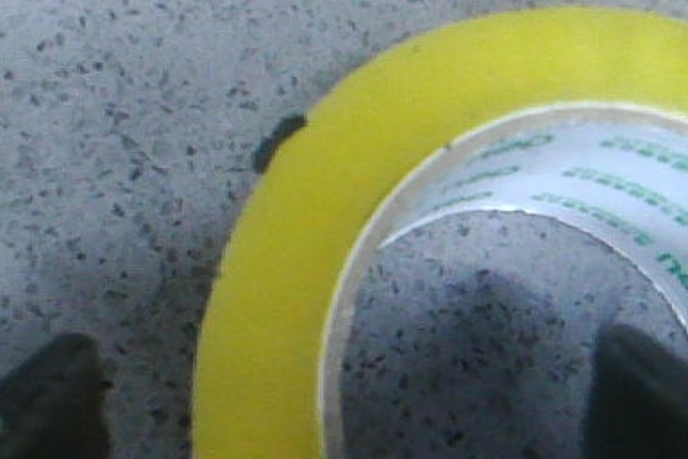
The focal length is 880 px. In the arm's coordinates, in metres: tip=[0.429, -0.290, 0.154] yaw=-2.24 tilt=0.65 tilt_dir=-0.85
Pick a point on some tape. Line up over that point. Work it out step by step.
Tape: at (281, 329)
Spot straight below the gripper: (340, 434)
Error right in the image: about -0.009 m
Error up in the image: about 0.012 m
Image right, in the arm's axes = (cos(yaw), sin(yaw)) = (cos(-2.24), sin(-2.24)) = (-0.620, -0.784)
Image up, in the arm's axes = (-sin(yaw), cos(yaw)) = (0.784, -0.620)
Move = error right * image right + error up * image up = -0.009 * (-0.620, -0.784) + 0.012 * (0.784, -0.620) = (0.015, 0.000) m
Goal = tip + move = (0.429, -0.290) + (0.015, 0.000) = (0.444, -0.290) m
Length of the move = sqrt(0.015^2 + 0.000^2) = 0.015 m
Already lined up (within 0.02 m)? 0.015 < 0.02, so yes
